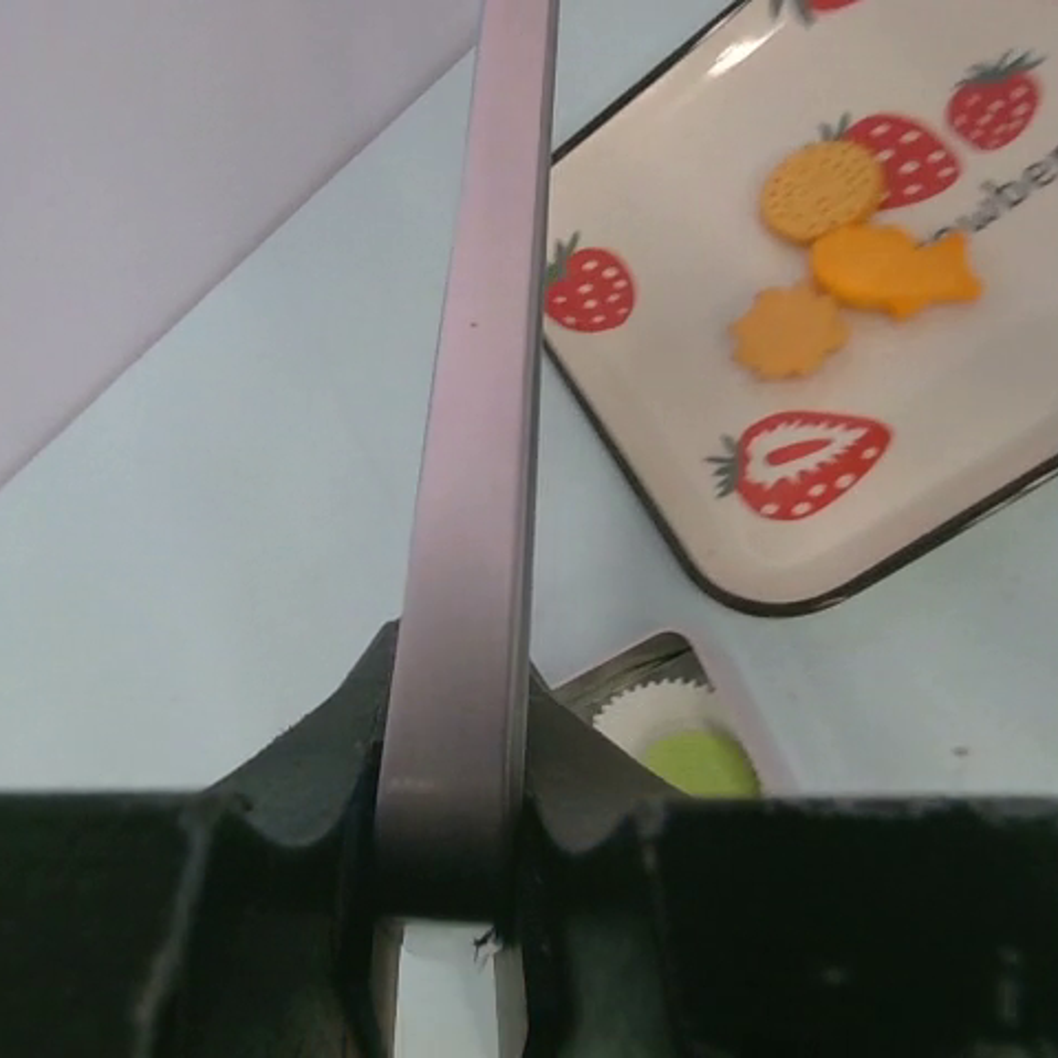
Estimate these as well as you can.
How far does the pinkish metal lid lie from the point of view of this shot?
About 0.10m
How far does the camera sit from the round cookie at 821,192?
About 0.36m
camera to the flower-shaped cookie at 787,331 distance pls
About 0.35m
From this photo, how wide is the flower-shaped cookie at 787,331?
About 0.04m
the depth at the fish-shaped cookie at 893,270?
About 0.33m
